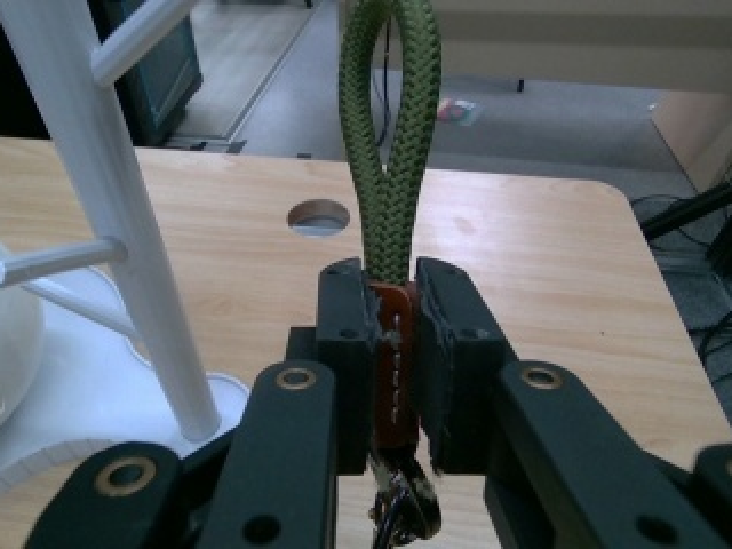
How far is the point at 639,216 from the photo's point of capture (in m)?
1.53

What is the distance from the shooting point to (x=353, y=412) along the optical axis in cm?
7.9

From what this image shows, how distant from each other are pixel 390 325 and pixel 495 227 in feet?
1.03

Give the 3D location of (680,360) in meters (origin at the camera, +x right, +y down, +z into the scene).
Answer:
(0.187, 0.051, 0.301)

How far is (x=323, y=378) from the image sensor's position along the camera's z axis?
71 mm

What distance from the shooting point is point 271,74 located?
2175 mm

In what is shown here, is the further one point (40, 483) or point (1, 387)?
point (40, 483)

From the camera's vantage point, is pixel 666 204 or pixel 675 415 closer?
pixel 675 415

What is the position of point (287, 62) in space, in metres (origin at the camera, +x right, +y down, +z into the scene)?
(-0.366, -0.978, 2.278)

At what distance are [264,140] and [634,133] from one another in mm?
1382

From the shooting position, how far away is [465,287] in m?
0.09

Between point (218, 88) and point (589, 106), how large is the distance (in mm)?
1534

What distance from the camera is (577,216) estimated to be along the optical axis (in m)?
0.41

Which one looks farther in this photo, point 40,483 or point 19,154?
point 19,154

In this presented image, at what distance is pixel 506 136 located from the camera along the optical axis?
1.86 metres

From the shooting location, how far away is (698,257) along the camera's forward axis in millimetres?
1393

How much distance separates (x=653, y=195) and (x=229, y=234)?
1610 millimetres

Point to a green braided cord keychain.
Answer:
(387, 126)

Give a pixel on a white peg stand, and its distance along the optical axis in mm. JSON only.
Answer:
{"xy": [106, 195], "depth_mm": 144}
